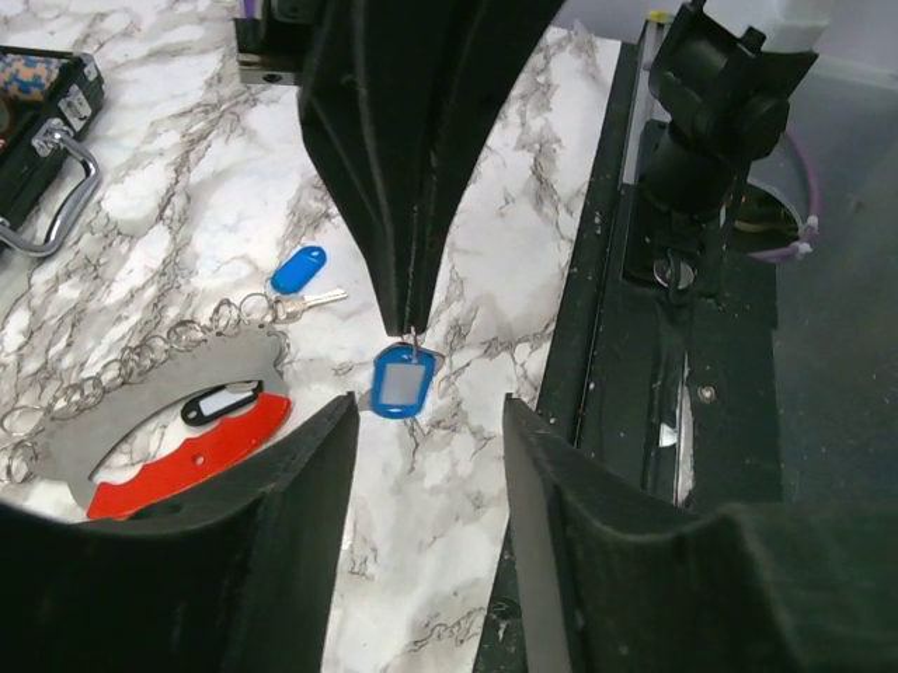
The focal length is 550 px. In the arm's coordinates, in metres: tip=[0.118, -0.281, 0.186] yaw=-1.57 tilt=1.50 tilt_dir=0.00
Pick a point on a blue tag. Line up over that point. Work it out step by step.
Blue tag: at (306, 262)
Where the gripper would land: (424, 567)
Offset right in the picture ≈ -0.090 m
Offset up in the picture ≈ 0.203 m
Picture right, in the arm's axes = (cos(yaw), sin(yaw)) = (cos(-1.57), sin(-1.57)) = (0.001, -1.000)
Picture up, in the arm's axes = (-sin(yaw), cos(yaw)) = (1.000, 0.001)
Move = offset right × picture right + offset up × picture up = -0.090 × (0.001, -1.000) + 0.203 × (1.000, 0.001) = (0.203, 0.090) m
Target = tip + move = (0.118, -0.281) + (0.203, 0.090) = (0.321, -0.191) m
Distance to move = √(0.203² + 0.090²) = 0.222 m
Already lined up (within 0.02 m)? 0.222 ≥ 0.02, so no
